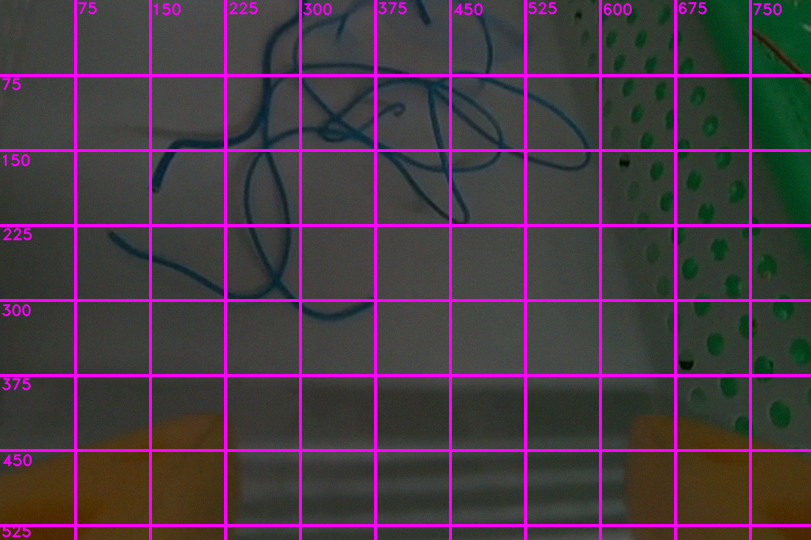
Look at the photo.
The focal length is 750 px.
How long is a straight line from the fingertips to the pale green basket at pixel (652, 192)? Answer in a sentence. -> From the fingertips, the distance to the pale green basket at pixel (652, 192) comes to 8.9 in.
